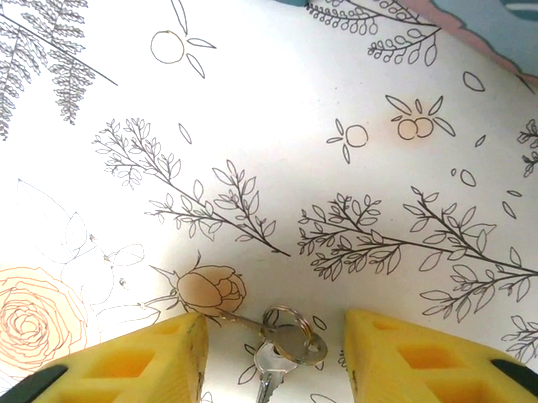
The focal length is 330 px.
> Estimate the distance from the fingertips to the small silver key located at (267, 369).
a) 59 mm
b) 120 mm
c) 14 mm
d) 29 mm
c
